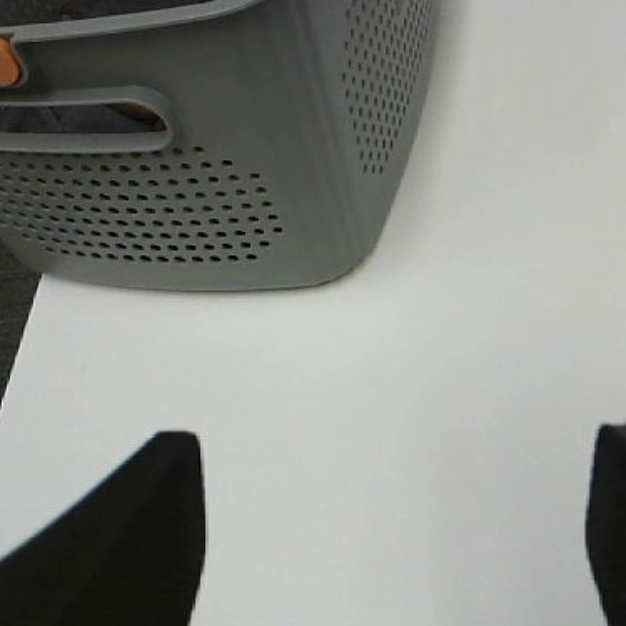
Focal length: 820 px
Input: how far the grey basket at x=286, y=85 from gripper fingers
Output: ~0.265 m
